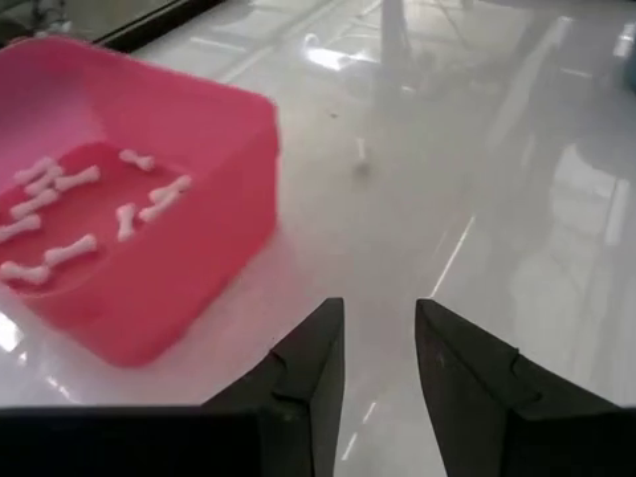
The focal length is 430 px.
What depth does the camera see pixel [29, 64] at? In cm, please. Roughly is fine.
Around 26 centimeters.

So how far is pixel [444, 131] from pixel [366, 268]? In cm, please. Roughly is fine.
Looks like 13 centimeters.

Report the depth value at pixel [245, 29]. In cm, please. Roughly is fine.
Roughly 41 centimeters from the viewpoint.

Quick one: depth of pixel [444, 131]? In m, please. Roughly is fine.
Approximately 0.28 meters.

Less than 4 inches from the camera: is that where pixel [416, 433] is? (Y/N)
N

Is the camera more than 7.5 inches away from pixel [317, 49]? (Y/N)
Y

